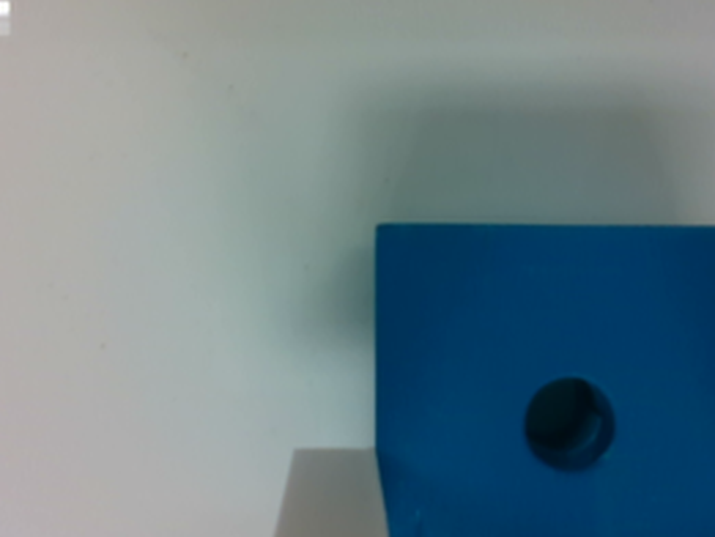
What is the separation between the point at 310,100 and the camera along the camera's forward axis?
0.246 metres

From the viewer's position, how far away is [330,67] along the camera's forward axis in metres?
0.245

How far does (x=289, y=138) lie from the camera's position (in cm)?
24.8

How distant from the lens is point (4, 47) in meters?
0.246

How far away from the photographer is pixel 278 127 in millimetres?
247
